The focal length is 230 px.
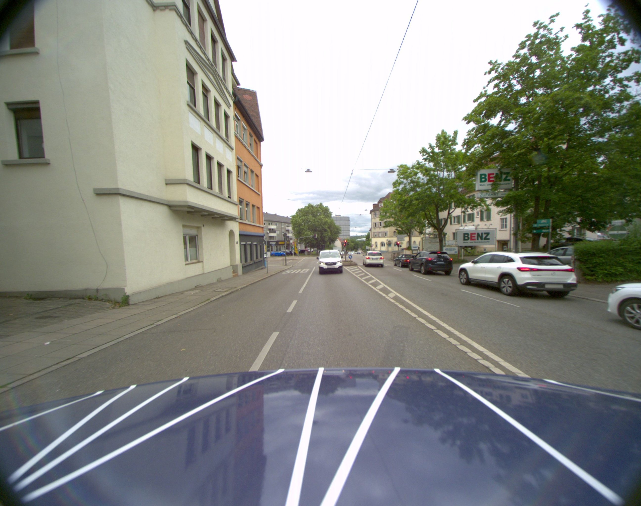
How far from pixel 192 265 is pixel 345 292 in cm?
760

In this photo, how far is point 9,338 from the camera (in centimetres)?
477

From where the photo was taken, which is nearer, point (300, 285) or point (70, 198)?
point (70, 198)

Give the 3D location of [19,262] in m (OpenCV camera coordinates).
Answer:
(-9.64, 0.23, 7.18)

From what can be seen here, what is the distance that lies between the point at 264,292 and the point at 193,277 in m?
3.83

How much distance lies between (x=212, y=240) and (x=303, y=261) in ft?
92.8

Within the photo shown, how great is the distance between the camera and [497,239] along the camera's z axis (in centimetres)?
2744

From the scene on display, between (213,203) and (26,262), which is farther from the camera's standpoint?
(213,203)

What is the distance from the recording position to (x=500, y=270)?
838 centimetres

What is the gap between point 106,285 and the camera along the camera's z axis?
7206 mm

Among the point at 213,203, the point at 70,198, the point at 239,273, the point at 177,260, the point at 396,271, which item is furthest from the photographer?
the point at 396,271

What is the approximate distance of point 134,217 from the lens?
768 centimetres

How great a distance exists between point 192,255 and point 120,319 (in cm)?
599

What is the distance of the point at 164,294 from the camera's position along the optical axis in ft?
28.8

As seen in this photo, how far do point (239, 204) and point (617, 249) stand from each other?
20.7 meters

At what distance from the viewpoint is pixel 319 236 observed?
2799 inches

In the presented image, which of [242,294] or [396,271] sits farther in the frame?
[396,271]

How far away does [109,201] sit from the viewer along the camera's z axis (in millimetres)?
7005

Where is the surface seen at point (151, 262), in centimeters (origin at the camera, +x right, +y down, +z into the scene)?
(-633, 27, 836)

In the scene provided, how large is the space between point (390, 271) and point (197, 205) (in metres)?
14.0

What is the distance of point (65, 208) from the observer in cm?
702

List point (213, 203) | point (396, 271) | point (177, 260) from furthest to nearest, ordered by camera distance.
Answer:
point (396, 271) → point (213, 203) → point (177, 260)

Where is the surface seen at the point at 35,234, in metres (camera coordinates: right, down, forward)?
(-9.03, -0.67, 7.10)
